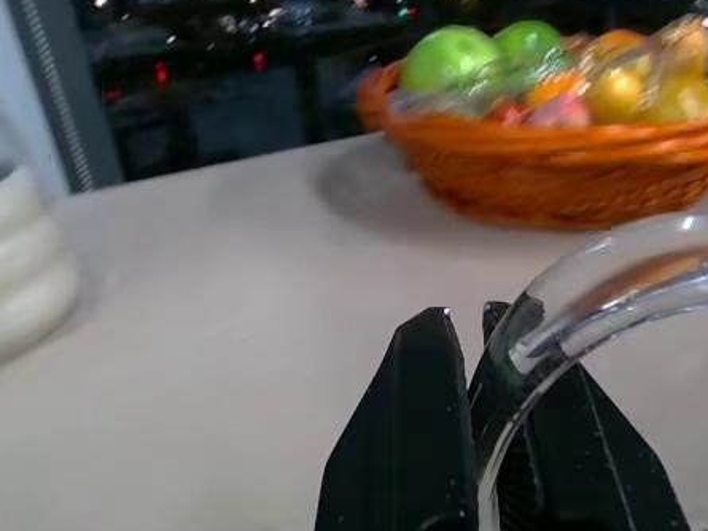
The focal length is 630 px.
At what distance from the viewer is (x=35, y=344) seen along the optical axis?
0.297 m

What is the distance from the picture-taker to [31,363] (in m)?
0.294

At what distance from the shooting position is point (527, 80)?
1.111 ft

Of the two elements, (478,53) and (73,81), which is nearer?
(478,53)

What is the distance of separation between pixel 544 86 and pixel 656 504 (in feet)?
0.994

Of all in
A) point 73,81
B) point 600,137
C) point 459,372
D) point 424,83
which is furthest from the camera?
point 73,81

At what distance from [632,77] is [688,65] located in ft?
0.112

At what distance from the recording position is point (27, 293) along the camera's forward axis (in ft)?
0.922

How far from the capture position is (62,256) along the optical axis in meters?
0.300

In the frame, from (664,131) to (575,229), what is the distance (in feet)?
0.249

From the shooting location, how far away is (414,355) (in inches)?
2.88

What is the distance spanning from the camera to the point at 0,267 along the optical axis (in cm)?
27.2

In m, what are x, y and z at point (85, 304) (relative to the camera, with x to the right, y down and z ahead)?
(-0.138, 0.020, 0.337)

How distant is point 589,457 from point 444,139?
27.0 centimetres

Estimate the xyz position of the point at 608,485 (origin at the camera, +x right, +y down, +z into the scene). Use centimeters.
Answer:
(2.5, 2.2, 6.0)

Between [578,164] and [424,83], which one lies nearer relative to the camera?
[578,164]

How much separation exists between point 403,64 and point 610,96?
0.526 ft

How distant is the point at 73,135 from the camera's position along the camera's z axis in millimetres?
632

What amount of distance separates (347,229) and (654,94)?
18.4 cm

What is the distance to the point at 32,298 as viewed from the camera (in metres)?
0.283

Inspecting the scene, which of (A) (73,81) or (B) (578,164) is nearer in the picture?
(B) (578,164)

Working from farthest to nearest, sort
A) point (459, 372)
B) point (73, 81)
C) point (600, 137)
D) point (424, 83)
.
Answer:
point (73, 81) > point (424, 83) > point (600, 137) > point (459, 372)

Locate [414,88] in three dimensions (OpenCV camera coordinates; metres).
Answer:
(0.040, -0.115, 0.412)
